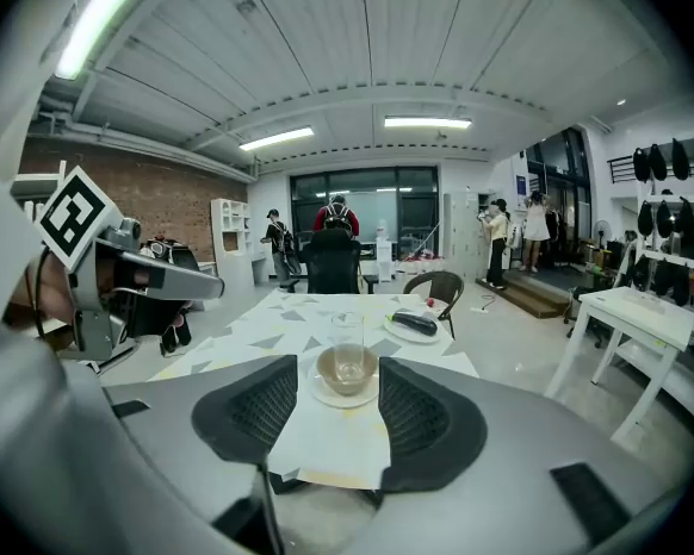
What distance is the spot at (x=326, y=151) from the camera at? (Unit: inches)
Depth: 135.9 in.
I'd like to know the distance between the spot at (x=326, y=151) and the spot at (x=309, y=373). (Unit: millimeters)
They're about 4312 mm apart.
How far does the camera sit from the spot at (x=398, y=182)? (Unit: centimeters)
It's 372.3 cm away.
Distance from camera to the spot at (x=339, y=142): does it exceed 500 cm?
nope
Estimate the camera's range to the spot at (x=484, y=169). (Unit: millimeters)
2988 mm.
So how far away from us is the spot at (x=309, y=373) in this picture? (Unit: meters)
I'd estimate 0.354 m.
